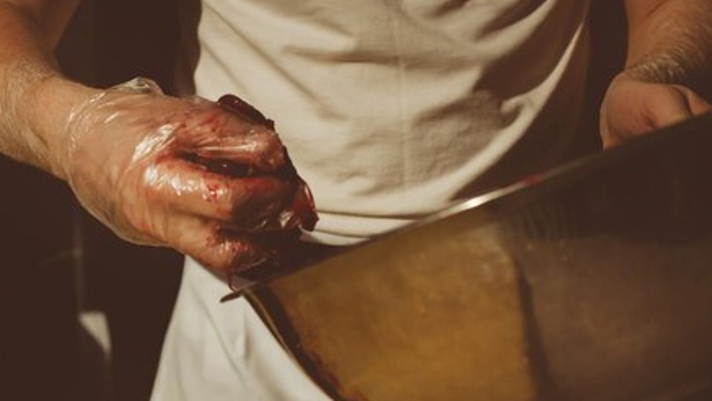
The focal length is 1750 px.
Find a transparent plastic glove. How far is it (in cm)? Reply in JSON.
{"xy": [186, 173], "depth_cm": 96.2}
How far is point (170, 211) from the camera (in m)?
0.975
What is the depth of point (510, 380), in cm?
90.0
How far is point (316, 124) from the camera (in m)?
1.287
